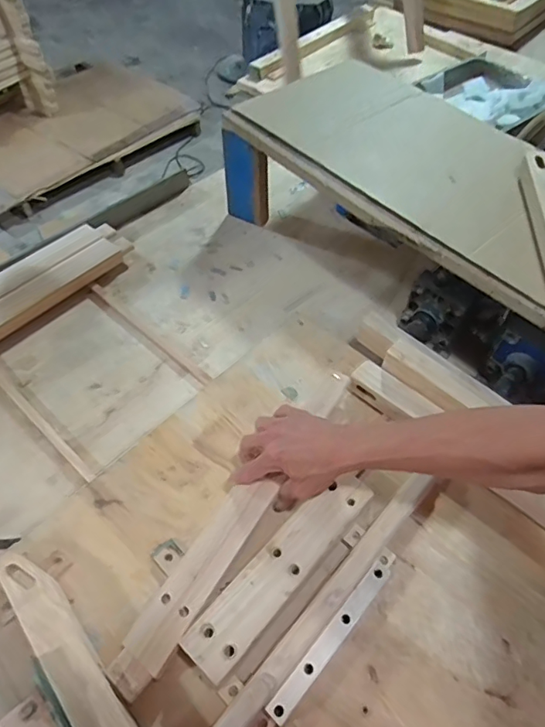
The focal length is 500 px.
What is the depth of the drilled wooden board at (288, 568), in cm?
54.9
